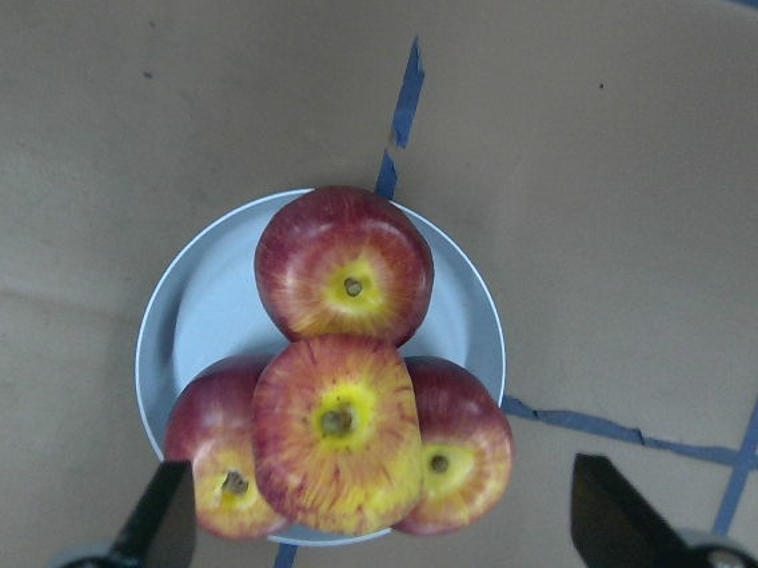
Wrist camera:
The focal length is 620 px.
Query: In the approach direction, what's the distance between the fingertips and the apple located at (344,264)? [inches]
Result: Approx. 3.6 in.
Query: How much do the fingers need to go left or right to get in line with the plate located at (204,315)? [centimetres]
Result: From here, 7.8 cm to the left.
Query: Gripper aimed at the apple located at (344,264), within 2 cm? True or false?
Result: false
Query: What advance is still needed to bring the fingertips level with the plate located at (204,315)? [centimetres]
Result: About 15.3 cm.
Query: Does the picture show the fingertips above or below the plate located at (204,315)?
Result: In the picture, the fingertips are below the plate located at (204,315).
